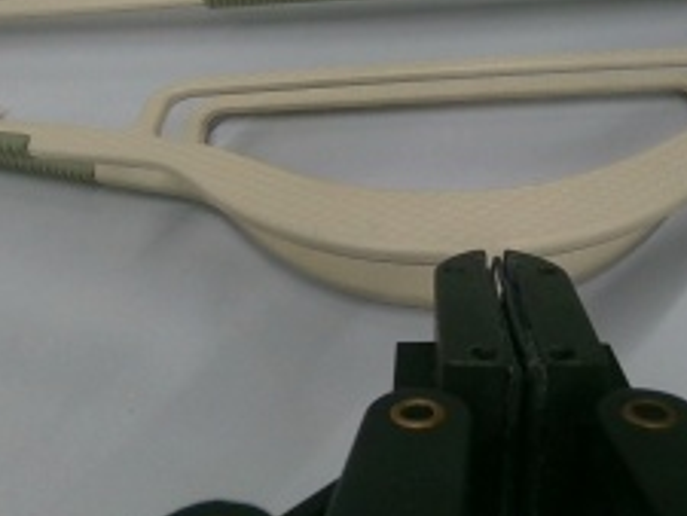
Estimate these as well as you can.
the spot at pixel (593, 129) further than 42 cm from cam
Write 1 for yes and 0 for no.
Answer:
0
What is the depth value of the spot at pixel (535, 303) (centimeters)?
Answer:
About 8.1 cm.
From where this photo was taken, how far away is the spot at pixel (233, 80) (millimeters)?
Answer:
About 210 mm.
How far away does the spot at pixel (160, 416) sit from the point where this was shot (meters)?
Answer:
About 0.165 m.
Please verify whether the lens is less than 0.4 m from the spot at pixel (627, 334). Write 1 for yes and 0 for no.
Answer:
1
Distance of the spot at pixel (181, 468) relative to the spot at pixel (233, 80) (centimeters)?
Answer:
About 11.6 cm.
